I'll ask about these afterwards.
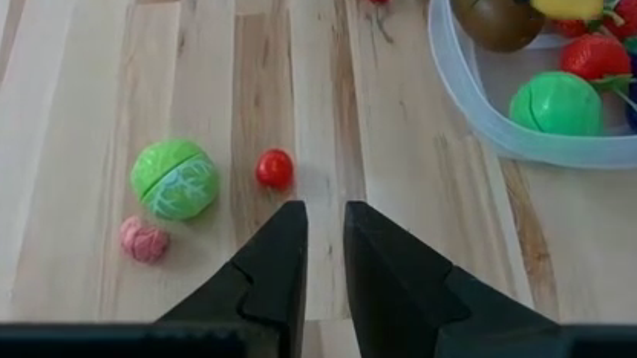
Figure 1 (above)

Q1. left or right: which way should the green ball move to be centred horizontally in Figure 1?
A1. Right

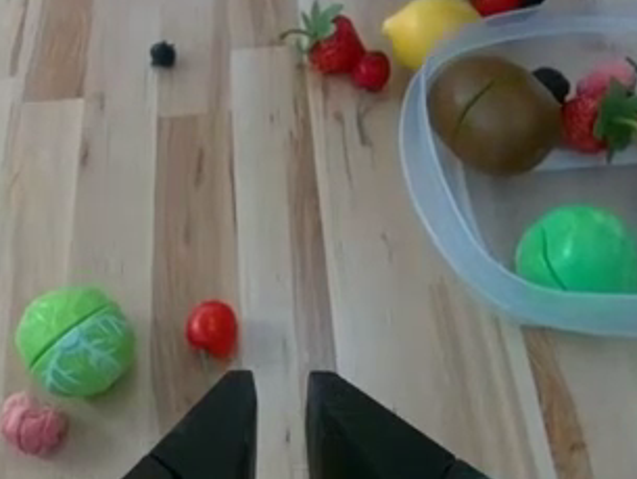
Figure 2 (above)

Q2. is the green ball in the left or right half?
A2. Right

